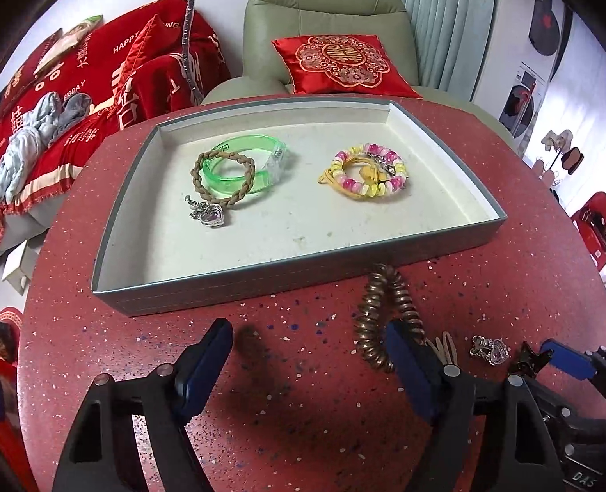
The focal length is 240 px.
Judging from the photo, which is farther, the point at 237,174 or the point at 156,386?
the point at 237,174

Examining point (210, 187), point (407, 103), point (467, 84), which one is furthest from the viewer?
point (467, 84)

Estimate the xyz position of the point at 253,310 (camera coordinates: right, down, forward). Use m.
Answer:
(-0.029, 0.037, 0.134)

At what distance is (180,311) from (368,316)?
110mm

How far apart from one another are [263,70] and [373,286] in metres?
0.973

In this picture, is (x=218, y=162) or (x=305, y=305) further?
(x=218, y=162)

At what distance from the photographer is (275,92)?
1.866 ft

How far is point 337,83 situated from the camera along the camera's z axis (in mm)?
574

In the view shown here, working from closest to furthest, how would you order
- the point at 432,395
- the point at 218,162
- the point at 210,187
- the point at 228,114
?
the point at 432,395, the point at 210,187, the point at 218,162, the point at 228,114

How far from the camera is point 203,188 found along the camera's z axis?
17.5 cm

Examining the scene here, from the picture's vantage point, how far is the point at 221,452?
0.084 meters

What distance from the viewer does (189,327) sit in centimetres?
12.6

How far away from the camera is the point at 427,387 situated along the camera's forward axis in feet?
0.206

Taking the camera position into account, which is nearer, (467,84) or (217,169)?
(217,169)

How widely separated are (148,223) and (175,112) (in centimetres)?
26.4

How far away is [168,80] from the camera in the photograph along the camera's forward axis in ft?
1.554

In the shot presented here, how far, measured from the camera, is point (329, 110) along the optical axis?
0.256 meters

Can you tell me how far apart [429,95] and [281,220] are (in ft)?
2.897

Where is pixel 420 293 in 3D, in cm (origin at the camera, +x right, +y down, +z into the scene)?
(7.6, 3.0, 14.2)

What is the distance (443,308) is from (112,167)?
386 millimetres

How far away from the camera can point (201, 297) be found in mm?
122

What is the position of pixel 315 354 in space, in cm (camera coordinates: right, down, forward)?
(0.7, 5.8, 12.0)

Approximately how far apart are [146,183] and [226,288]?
0.149 metres
